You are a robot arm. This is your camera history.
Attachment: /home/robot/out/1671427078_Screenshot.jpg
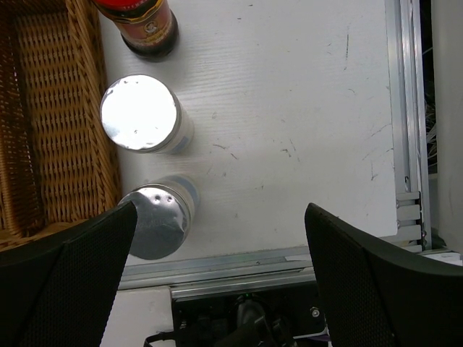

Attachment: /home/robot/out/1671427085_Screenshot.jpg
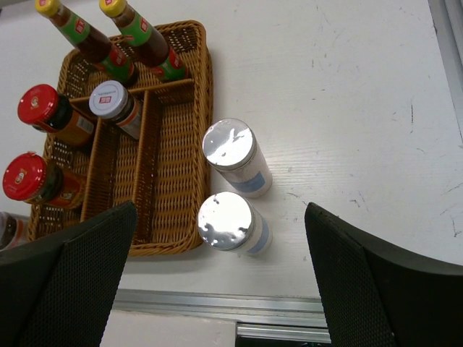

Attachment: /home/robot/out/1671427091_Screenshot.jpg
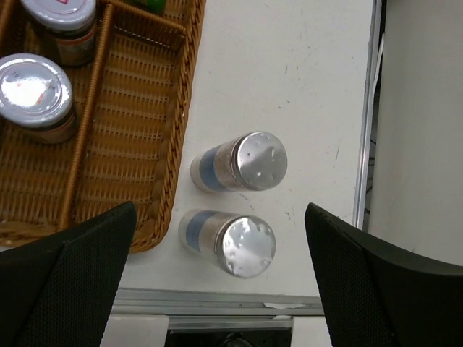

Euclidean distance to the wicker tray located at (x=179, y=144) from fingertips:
195 millimetres.
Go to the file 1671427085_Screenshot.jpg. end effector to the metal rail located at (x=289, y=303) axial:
27 millimetres.
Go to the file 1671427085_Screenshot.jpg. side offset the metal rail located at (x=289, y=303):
Right 84 millimetres.
